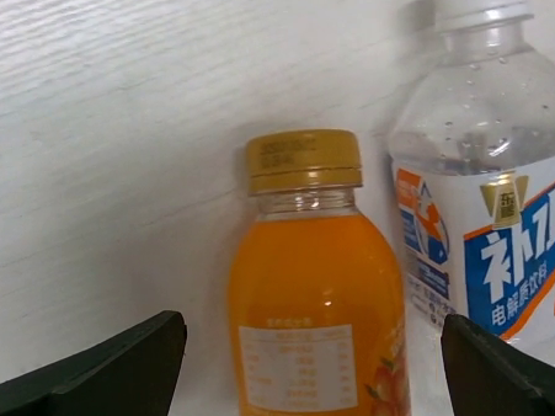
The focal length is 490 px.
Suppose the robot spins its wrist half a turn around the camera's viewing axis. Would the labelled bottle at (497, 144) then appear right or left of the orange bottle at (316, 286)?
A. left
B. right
A
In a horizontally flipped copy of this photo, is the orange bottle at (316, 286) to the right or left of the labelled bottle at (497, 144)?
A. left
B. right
B
